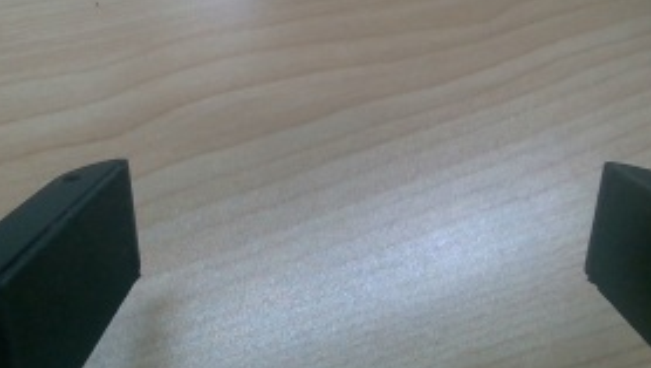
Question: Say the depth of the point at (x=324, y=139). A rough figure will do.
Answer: 6 inches

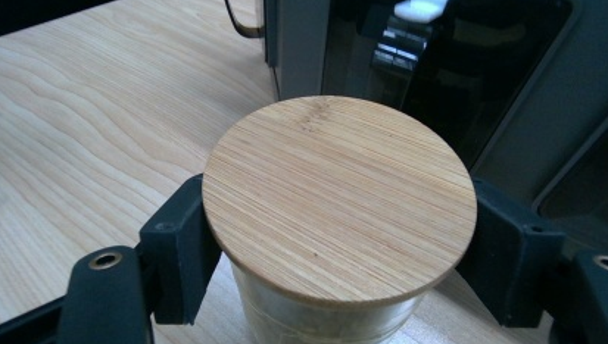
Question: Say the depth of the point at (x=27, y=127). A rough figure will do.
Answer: 9 inches

